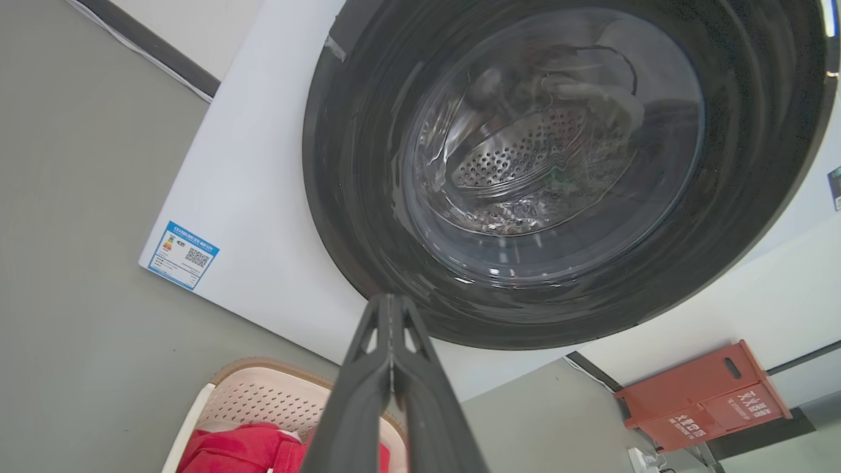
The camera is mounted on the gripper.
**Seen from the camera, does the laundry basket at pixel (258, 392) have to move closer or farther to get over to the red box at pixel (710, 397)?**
farther

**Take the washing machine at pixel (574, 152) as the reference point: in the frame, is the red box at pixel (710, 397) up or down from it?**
down

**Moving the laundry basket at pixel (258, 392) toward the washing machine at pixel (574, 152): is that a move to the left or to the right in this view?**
right

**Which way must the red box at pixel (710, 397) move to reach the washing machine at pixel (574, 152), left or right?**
left

